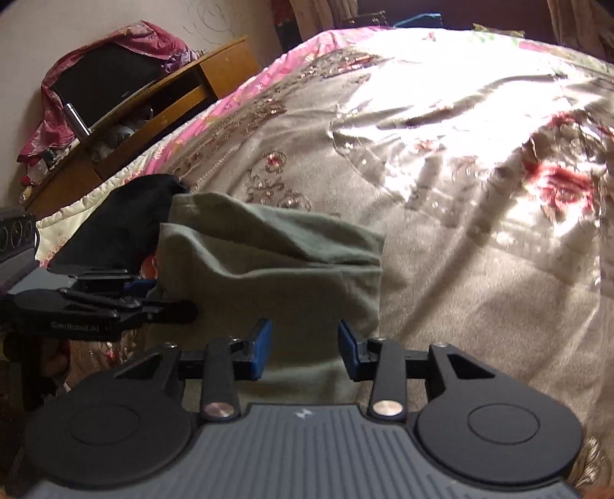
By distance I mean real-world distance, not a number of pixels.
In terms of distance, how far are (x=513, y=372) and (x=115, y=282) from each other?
311 mm

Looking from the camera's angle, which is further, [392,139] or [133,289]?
[392,139]

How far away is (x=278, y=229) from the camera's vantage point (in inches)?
6.95

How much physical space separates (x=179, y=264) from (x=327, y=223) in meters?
0.112

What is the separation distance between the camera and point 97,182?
89.8 cm

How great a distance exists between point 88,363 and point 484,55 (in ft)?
3.160

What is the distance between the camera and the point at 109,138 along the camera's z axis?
90.2cm

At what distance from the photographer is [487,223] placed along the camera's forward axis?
19.9 centimetres

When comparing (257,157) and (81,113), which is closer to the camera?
(257,157)

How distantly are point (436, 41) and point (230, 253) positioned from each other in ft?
2.912

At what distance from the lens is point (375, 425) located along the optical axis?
0.166ft

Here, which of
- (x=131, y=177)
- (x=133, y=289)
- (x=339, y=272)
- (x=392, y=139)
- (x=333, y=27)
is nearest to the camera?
(x=339, y=272)

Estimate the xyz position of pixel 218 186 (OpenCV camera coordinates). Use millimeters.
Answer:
(-113, -96, 368)

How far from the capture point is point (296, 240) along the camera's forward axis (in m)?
0.175

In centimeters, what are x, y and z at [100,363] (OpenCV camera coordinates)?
(-25.3, 13.3, 27.7)

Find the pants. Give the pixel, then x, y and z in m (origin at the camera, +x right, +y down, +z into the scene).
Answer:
[276, 269], at (-0.015, 0.007, 0.169)

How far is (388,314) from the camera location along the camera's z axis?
0.188 metres

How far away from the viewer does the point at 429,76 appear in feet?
1.379
